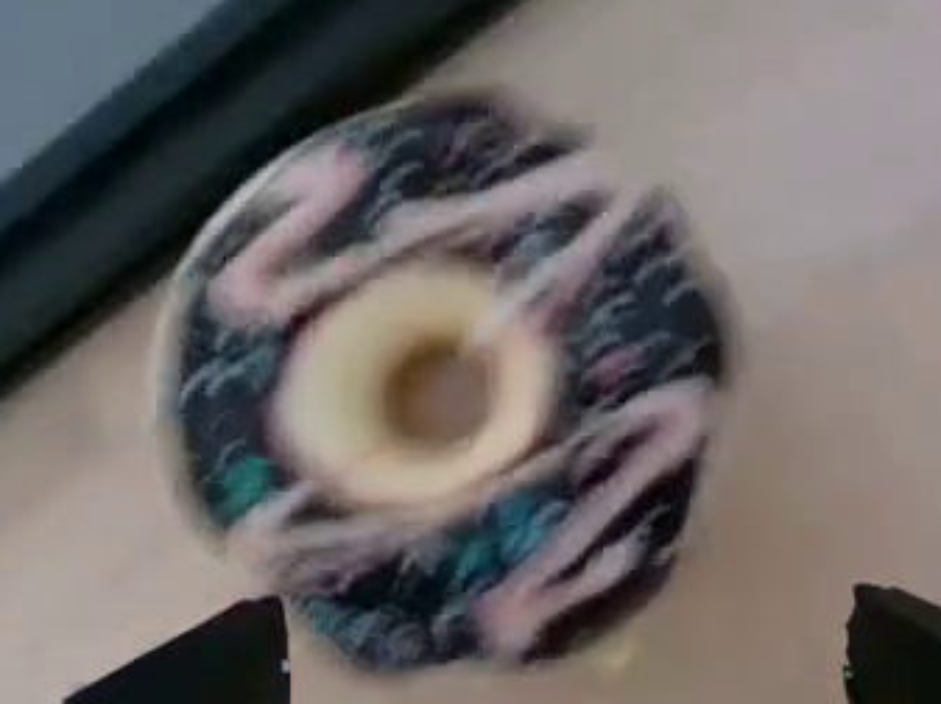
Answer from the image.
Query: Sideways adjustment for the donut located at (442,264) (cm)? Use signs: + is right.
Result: -1.5
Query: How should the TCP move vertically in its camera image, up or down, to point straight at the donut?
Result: up
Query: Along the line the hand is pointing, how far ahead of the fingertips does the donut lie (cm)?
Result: 2.4
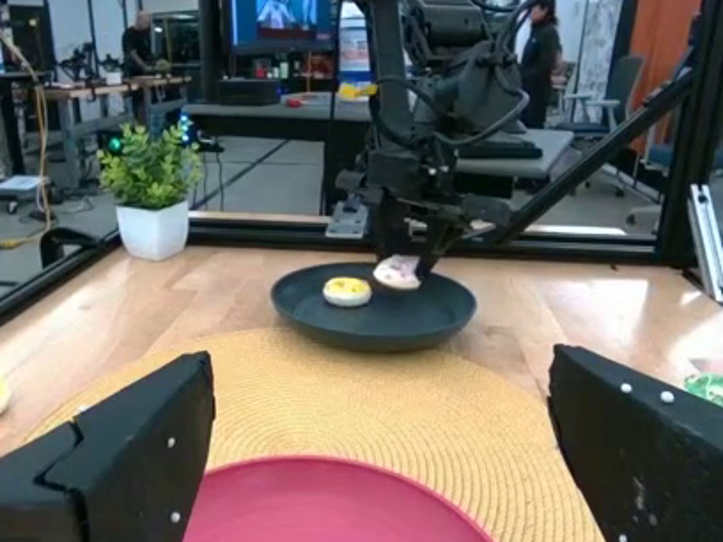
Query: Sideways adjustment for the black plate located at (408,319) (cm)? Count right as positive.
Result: +6.9
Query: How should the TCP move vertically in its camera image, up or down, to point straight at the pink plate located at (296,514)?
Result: down
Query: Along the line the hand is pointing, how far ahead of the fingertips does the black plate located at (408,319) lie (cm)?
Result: 40.4
